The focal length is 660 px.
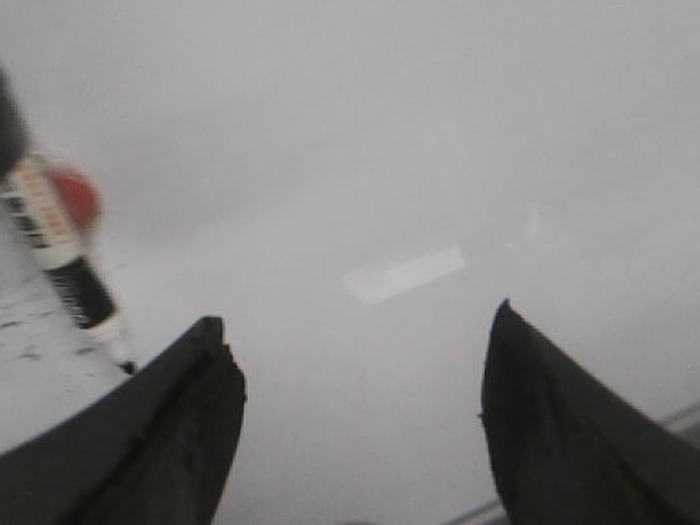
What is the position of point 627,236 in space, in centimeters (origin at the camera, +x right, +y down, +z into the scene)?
(14.1, -1.3, 33.3)

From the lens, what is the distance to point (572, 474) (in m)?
0.085

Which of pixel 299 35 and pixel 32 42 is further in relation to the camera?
pixel 299 35

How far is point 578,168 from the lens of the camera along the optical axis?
0.991 feet

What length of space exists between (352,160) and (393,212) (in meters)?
0.032

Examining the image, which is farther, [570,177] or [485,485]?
[485,485]

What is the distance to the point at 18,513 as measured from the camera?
0.209ft

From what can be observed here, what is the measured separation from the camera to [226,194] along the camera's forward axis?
260mm

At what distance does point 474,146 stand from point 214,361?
0.199 metres

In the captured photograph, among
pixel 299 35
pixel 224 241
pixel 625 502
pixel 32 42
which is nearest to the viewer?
pixel 625 502

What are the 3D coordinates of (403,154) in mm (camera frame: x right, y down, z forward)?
(22, -45, 272)

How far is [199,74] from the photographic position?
0.764ft

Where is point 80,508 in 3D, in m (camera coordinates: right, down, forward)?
(-0.025, 0.023, 0.065)

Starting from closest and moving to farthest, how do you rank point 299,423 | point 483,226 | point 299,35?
point 299,35, point 483,226, point 299,423

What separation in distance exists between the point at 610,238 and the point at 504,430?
0.815 ft

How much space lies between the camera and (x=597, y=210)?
0.319 meters

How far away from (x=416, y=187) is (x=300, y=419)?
0.130 meters

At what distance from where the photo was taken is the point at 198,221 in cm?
26.3

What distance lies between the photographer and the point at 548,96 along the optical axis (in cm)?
27.7

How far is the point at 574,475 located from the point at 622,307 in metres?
0.298

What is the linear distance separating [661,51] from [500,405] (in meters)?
0.233

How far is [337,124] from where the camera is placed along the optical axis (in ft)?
0.843

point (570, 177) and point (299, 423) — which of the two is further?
point (299, 423)
